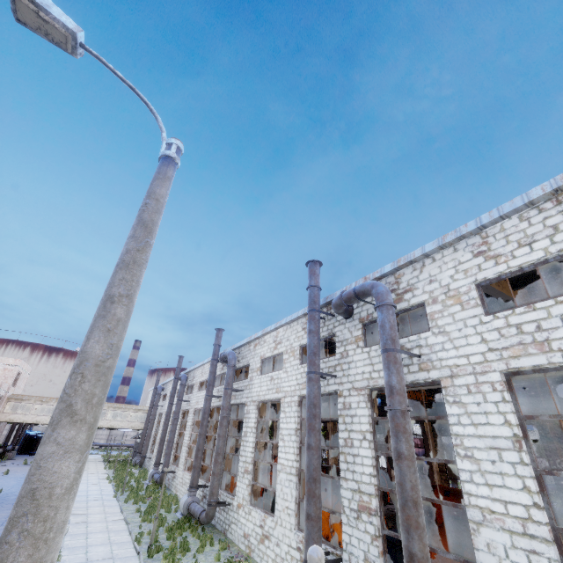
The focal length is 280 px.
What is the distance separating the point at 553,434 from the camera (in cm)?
1858

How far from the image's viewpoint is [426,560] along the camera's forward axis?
21.0 ft

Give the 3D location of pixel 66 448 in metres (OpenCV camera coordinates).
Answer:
(-1.73, 1.34, 2.26)

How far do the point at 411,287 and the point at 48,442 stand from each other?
10319 mm

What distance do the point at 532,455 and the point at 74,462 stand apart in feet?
28.4

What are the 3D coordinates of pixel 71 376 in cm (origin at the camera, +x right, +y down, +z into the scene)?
(-187, 85, 251)

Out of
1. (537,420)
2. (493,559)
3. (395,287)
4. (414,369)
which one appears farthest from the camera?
(537,420)

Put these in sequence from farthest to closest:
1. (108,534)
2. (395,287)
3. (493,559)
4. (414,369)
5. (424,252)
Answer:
(108,534)
(395,287)
(424,252)
(414,369)
(493,559)

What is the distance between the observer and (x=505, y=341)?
721cm

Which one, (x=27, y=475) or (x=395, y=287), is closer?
(x=27, y=475)

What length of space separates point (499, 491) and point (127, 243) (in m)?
9.15

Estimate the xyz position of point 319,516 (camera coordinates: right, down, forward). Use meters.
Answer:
(1.29, 7.94, 9.50)

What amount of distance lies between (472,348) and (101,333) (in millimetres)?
8813

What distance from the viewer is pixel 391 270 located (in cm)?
1085

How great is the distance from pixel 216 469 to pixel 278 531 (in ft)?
19.3

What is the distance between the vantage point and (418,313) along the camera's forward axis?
48.9ft

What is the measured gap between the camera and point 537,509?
5.87 meters

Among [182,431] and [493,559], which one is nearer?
[493,559]

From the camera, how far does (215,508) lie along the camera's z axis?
52.9 ft

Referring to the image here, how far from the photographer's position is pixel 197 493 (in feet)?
68.7

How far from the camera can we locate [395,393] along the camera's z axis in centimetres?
809

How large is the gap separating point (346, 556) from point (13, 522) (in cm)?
1103
